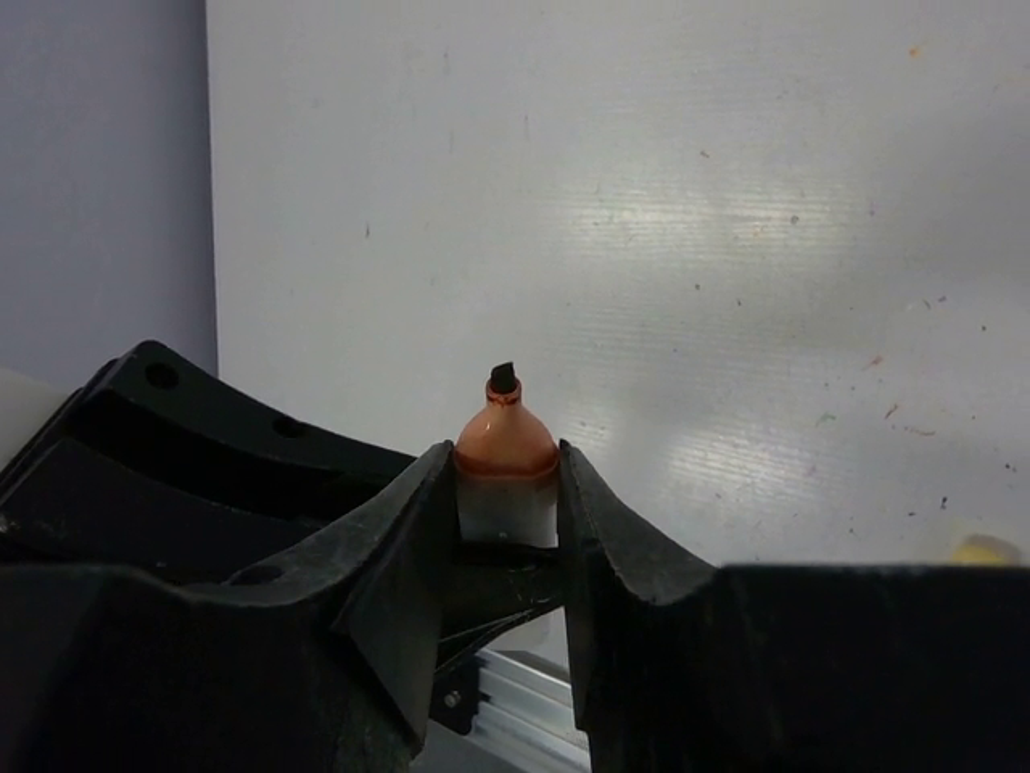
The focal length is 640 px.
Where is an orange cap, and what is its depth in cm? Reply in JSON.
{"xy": [506, 443], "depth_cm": 13.3}
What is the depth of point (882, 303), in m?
0.323
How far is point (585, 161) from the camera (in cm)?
40.3
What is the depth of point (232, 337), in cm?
63.7
